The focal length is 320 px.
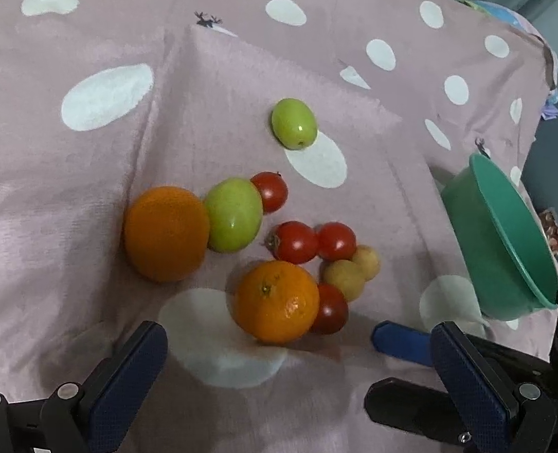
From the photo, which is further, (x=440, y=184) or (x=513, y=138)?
(x=513, y=138)

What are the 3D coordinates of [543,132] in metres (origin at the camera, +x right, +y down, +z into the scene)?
(0.779, -0.287, 0.666)

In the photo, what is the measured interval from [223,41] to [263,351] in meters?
0.263

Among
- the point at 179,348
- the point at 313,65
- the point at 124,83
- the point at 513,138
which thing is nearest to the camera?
the point at 179,348

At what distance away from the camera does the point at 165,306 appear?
145 millimetres

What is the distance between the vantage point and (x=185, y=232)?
0.141 meters

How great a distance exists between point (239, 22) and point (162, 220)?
0.343m

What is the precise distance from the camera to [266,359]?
132 mm

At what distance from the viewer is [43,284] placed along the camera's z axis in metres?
0.111

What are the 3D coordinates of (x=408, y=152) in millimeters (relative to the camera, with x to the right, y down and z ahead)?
(143, -83, 325)

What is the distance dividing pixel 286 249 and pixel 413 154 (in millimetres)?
218

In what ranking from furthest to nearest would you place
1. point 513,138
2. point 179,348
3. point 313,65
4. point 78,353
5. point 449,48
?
point 513,138 > point 449,48 > point 313,65 > point 179,348 > point 78,353

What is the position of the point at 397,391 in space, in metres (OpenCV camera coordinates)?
(0.041, 0.059, 0.095)

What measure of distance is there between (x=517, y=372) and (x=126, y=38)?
37.7cm

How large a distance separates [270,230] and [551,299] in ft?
1.102

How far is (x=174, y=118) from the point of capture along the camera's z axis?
205 millimetres

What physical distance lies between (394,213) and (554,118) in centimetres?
91.5

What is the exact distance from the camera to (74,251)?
0.391 feet

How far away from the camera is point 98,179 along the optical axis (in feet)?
0.457

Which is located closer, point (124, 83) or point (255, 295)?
point (255, 295)

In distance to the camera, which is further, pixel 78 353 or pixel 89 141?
pixel 89 141

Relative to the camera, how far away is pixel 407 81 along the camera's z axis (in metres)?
0.525

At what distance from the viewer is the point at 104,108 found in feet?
0.561
